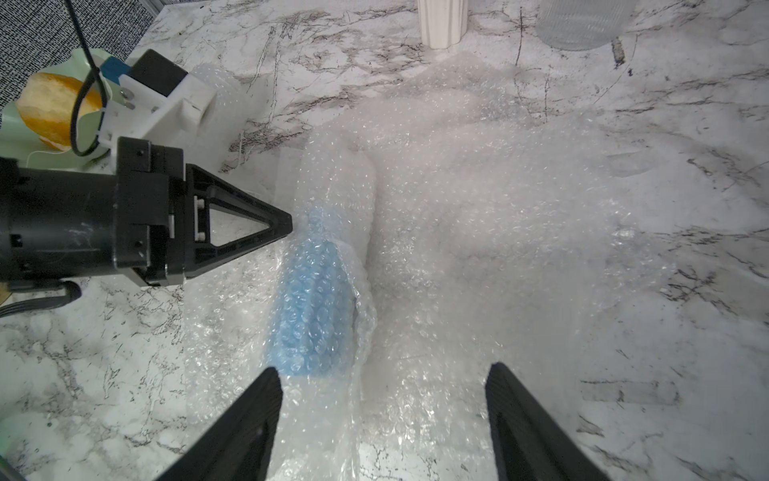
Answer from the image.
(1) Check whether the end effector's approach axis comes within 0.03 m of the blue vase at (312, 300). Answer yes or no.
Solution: No
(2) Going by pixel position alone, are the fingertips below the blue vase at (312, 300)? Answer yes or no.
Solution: Yes
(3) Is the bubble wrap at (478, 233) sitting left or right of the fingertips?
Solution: Right
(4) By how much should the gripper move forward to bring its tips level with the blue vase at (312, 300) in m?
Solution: 0.097 m
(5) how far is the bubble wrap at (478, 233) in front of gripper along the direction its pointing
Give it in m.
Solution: 0.168 m
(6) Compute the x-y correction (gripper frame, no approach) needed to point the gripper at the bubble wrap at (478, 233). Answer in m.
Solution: Right by 0.098 m, down by 0.027 m
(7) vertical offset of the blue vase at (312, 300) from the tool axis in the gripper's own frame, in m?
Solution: Down by 0.044 m
